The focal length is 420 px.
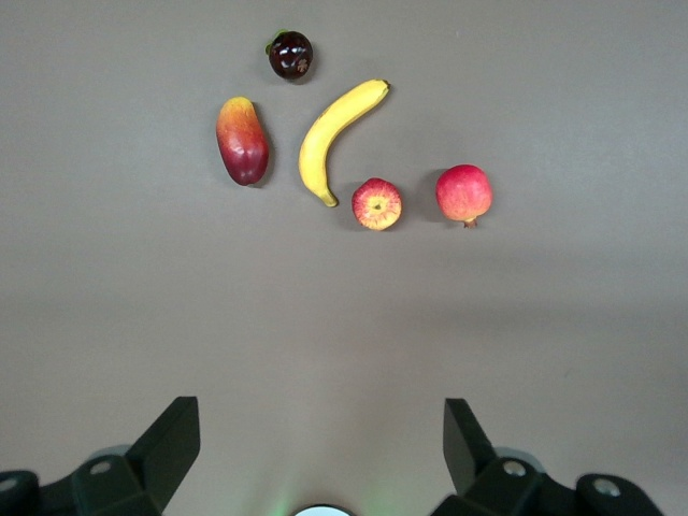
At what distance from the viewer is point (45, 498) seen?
101 millimetres

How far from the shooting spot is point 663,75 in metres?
0.583

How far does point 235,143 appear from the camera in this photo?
570 mm

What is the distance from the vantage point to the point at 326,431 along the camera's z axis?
0.695 meters

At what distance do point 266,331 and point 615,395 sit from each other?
1.870 ft

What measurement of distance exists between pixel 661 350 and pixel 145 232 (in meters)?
0.831

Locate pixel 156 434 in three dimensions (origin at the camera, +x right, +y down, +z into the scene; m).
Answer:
(-0.056, 0.051, 0.122)

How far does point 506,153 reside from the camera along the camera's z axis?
1.998ft

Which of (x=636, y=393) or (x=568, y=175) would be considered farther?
(x=636, y=393)

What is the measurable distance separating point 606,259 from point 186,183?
25.63 inches

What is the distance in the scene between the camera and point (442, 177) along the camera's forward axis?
574 mm

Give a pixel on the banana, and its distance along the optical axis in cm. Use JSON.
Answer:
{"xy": [330, 137], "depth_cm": 58.5}

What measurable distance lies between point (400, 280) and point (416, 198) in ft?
0.417

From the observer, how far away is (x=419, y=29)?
0.587m

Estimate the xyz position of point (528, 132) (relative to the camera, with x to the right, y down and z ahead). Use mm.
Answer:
(263, -189, 603)

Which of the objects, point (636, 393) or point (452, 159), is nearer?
point (452, 159)

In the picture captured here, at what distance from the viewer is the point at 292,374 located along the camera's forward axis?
2.233ft
